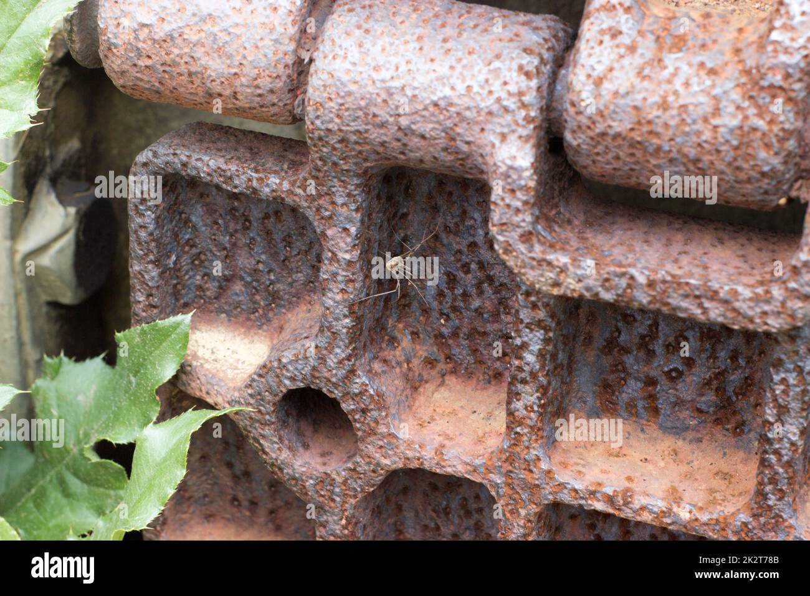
the harvestman spider distance from lens (cm) = 45.7
the point at x=318, y=465 depth estimate (cm) = 48.1
closest to lens, the point at x=528, y=371 or the point at x=103, y=346 = point at x=528, y=371
the point at x=596, y=14 camera depth (cm) = 39.1
